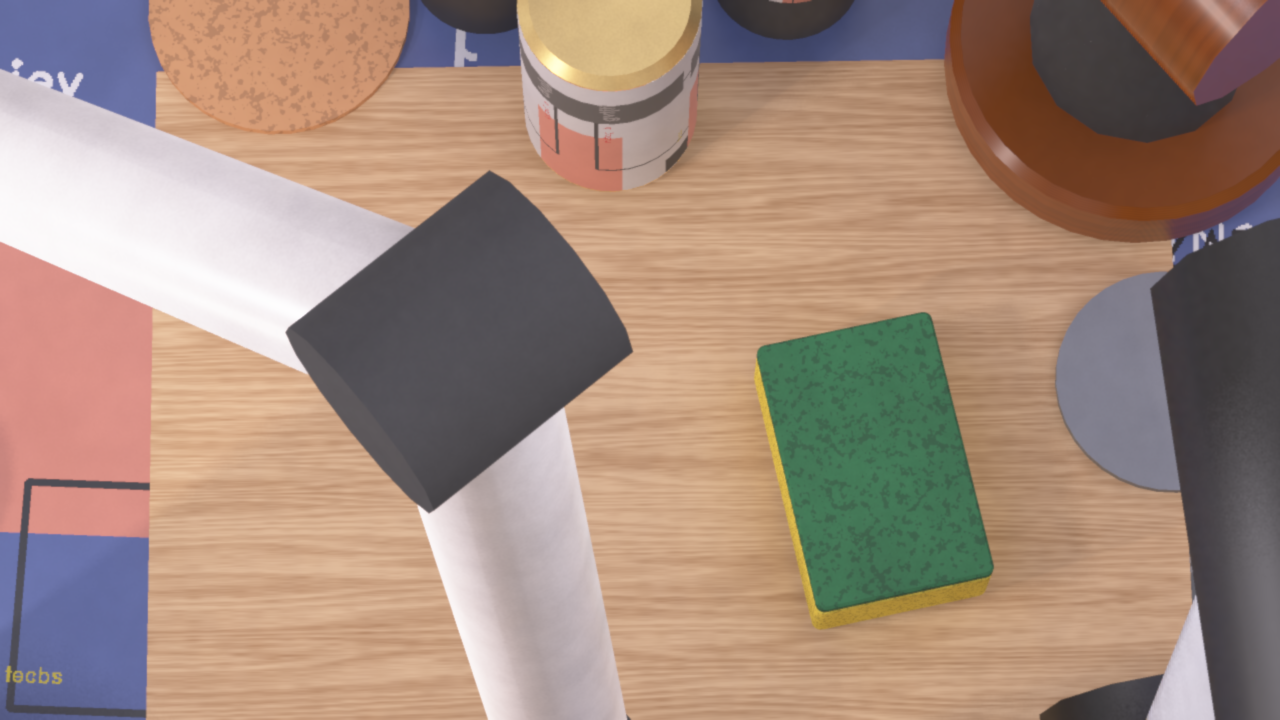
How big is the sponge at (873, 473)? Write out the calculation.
True size ~ 10.7 cm
Opposite edges: (840, 329), (906, 611)
Apparent size = sqrt((906 - 840)**2 + (611 - 329)**2) = 290 px
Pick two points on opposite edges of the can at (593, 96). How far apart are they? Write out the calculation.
True size ~ 6.4 cm
Opposite edges: (523, 96), (697, 96)
Apparent size = 697 - 523 = 174 px
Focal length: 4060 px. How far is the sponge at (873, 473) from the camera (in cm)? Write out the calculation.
Distance = focal length * true size / apparent size = 4060 * 10.7 / 290 = 149.8 cm
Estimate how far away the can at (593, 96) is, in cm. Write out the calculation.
Distance = focal length * true size / apparent size = 4060 * 6.4 / 174 = 149.3 cm
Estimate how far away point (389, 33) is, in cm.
156.4
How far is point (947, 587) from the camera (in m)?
1.479
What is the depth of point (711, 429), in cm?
152.5
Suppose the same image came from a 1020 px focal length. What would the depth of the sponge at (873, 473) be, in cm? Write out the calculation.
Distance = focal length * true size / apparent size = 1020 * 10.7 / 290 = 37.6 cm
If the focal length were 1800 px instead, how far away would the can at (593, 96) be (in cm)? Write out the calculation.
Distance = focal length * true size / apparent size = 1800 * 6.4 / 174 = 66.2 cm
